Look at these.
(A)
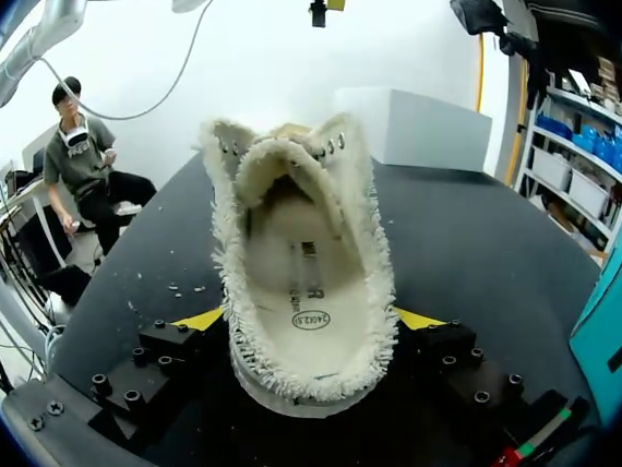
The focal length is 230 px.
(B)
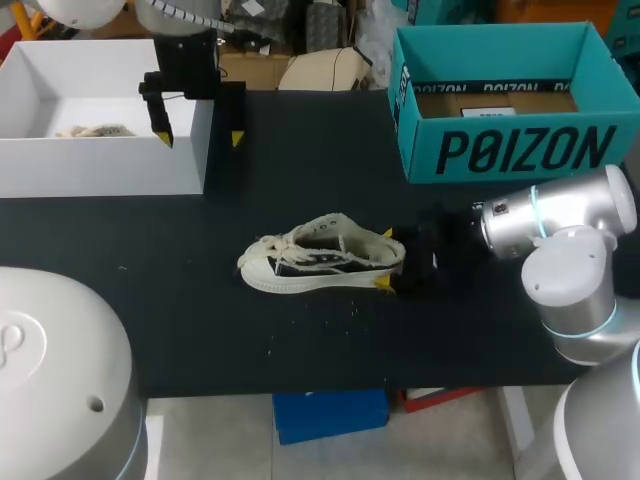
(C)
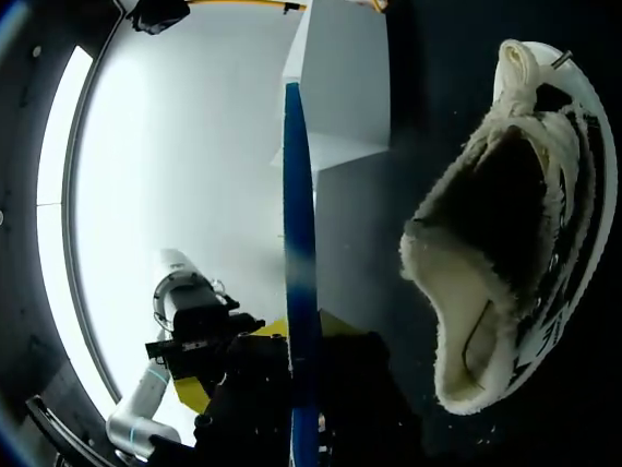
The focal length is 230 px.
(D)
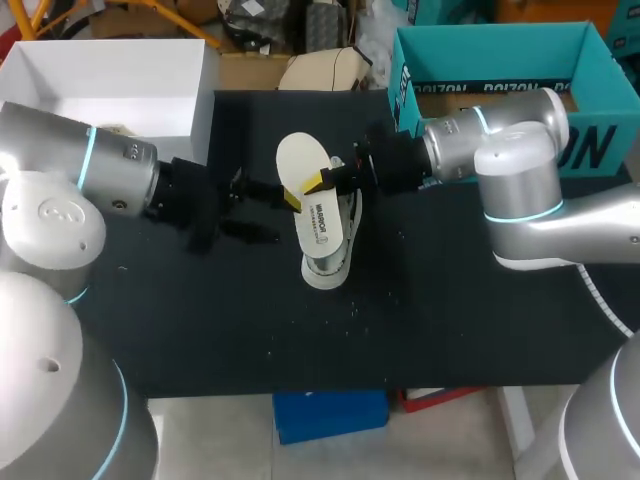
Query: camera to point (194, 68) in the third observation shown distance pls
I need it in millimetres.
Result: 628 millimeters.
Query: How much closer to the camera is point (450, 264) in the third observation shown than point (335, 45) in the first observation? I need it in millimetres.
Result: 1014 millimeters.
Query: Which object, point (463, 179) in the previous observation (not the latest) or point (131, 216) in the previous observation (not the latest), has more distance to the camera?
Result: Point (131, 216) in the previous observation (not the latest).
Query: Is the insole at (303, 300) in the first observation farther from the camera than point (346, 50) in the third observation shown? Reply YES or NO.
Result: NO.
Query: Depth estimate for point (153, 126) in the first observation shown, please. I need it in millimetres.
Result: 1234 millimeters.
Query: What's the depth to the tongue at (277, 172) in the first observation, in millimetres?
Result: 128 millimeters.
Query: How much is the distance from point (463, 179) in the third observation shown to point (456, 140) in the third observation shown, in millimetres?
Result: 136 millimeters.
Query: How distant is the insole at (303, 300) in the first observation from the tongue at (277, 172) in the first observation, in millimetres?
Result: 71 millimeters.
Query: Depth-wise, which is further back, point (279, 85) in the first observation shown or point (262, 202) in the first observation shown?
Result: Point (279, 85) in the first observation shown.
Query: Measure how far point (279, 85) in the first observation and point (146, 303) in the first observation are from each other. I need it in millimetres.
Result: 1516 millimeters.
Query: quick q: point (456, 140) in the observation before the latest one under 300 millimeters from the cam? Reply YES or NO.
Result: YES.
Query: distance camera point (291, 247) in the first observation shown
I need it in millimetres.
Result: 136 millimeters.
